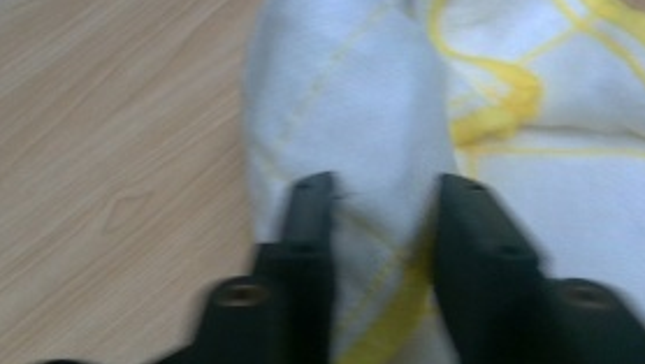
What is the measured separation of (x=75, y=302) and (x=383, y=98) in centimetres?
12.0

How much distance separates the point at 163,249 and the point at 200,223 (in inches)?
0.58

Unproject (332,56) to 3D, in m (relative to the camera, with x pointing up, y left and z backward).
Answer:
(0.032, -0.003, -0.132)

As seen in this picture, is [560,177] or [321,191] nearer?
[321,191]

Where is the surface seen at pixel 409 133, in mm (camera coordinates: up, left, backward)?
(11, -20, -117)

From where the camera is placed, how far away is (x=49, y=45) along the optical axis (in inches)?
9.86

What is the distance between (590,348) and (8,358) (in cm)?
17.0

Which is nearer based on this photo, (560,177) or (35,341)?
(560,177)

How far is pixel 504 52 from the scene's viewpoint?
161mm

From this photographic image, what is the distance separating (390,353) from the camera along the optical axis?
0.111 meters

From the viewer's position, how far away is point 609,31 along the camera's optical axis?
14.6 cm

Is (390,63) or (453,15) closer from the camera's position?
(390,63)

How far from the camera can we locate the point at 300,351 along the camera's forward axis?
8.1 cm

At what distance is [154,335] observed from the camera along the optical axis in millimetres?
152

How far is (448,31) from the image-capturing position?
0.555ft

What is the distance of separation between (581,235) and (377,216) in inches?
2.13

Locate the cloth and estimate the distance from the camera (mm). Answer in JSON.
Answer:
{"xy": [370, 96], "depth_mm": 124}

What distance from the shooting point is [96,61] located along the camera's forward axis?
23.4cm
